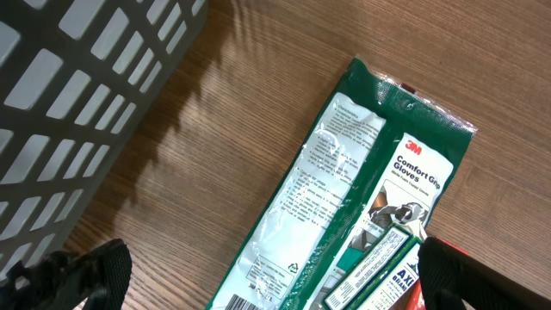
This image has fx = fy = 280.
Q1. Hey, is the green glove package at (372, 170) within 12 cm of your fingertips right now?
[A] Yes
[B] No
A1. B

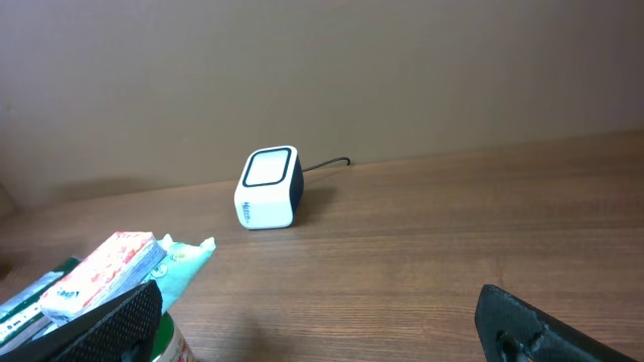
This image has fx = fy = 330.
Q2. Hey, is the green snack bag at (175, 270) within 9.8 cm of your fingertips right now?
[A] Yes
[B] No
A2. B

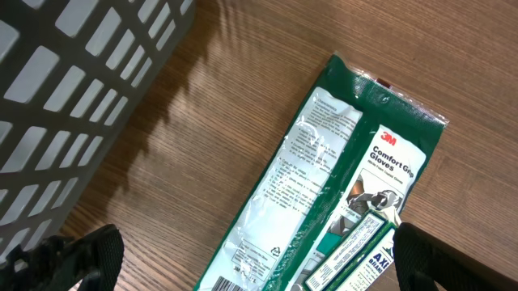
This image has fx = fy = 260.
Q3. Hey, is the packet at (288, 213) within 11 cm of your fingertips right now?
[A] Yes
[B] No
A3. B

